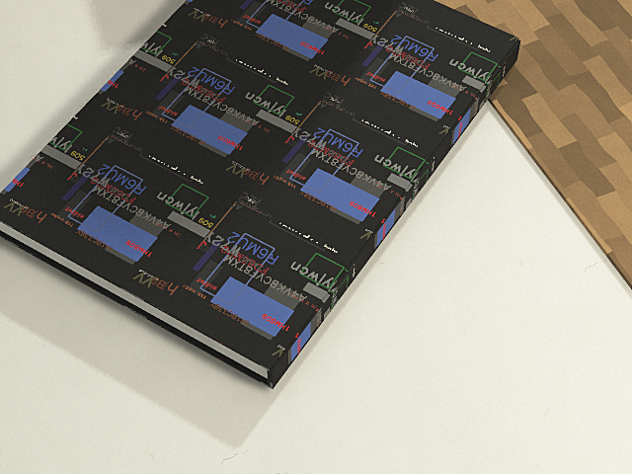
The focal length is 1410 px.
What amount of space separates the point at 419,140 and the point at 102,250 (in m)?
0.124

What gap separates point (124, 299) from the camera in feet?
1.629

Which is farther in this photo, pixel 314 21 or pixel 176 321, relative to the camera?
pixel 314 21

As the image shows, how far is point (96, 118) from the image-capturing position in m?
0.531

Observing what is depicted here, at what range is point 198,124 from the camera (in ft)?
1.737

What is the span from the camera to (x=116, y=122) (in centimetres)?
53.0

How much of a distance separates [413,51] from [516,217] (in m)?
0.080

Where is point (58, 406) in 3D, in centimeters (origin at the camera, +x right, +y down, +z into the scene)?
(-8.6, 5.7, 47.5)

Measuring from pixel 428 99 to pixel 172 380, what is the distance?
0.487ft

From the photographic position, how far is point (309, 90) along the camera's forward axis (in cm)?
54.0

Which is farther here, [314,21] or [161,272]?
[314,21]

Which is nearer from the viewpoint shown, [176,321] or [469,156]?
[176,321]

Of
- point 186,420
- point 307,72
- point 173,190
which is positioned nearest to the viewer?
point 186,420

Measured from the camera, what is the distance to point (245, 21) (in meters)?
0.562

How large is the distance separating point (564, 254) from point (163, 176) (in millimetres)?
149

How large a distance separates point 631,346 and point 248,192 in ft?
0.480

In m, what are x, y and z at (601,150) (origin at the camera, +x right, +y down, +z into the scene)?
(0.109, -0.033, 0.540)

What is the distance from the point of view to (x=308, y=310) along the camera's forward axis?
1.579 feet

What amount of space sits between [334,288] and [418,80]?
0.334 ft

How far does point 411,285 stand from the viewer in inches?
19.88

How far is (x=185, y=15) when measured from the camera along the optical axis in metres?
0.563

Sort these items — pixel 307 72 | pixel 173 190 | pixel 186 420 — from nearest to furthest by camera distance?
pixel 186 420
pixel 173 190
pixel 307 72

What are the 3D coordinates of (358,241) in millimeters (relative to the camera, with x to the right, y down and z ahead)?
(15, 2, 499)
